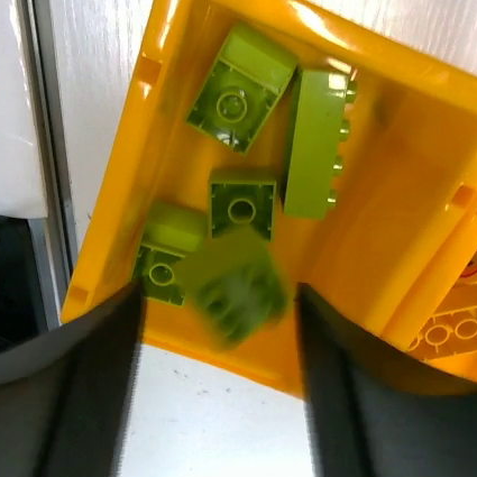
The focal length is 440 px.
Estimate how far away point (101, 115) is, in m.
0.216
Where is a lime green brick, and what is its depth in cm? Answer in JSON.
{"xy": [253, 70], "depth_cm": 18.0}
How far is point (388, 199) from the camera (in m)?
0.186
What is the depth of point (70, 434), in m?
0.082
